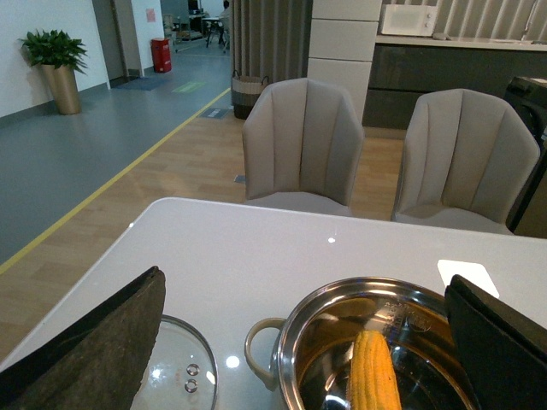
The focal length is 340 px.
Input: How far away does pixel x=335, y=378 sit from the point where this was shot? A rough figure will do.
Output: The depth is 42 cm.
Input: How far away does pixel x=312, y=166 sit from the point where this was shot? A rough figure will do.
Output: The depth is 147 cm.
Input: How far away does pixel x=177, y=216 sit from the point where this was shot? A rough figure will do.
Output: The depth is 80 cm.
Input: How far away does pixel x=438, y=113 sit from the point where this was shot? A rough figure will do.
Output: The depth is 130 cm.
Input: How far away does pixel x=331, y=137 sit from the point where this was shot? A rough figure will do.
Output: The depth is 138 cm.
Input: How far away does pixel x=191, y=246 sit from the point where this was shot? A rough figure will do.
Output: The depth is 71 cm.
